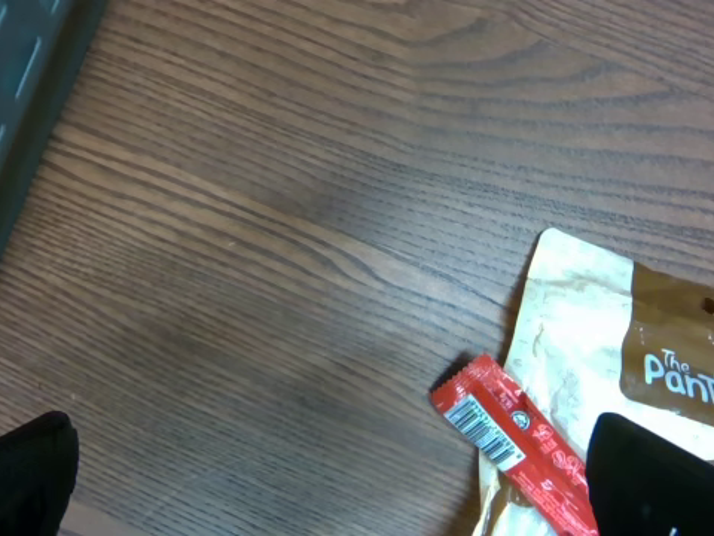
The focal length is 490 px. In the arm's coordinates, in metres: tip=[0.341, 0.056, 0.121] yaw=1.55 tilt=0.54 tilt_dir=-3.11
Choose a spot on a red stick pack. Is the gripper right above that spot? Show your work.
Red stick pack: at (481, 401)
Going straight down, the gripper lands at: (331, 365)
Error right in the picture ≈ 0.065 m
Error up in the picture ≈ -0.013 m
Picture right, in the arm's axes = (cos(yaw), sin(yaw)) = (cos(1.55), sin(1.55)) = (0.021, 1.000)
Picture up, in the arm's axes = (-sin(yaw), cos(yaw)) = (-1.000, 0.021)
Move = error right × picture right + error up × picture up = 0.065 × (0.021, 1.000) + (-0.013) × (-1.000, 0.021) = (0.014, 0.065) m
Goal = tip + move = (0.341, 0.056) + (0.014, 0.065) = (0.355, 0.121) m
Distance to move = √(0.014² + 0.065²) = 0.066 m
Lined up (within 0.02 m)? 0.066 ≥ 0.02, so no
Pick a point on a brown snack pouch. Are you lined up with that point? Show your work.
Brown snack pouch: at (643, 344)
Going straight down, the gripper lands at: (331, 365)
Error right in the picture ≈ 0.132 m
Error up in the picture ≈ 0.012 m
Picture right, in the arm's axes = (cos(yaw), sin(yaw)) = (cos(1.55), sin(1.55)) = (0.021, 1.000)
Picture up, in the arm's axes = (-sin(yaw), cos(yaw)) = (-1.000, 0.021)
Move = error right × picture right + error up × picture up = 0.132 × (0.021, 1.000) + 0.012 × (-1.000, 0.021) = (-0.009, 0.132) m
Goal = tip + move = (0.341, 0.056) + (-0.009, 0.132) = (0.332, 0.188) m
Distance to move = √((-0.009)² + 0.132²) = 0.132 m
Lined up (within 0.02 m)? 0.132 ≥ 0.02, so no
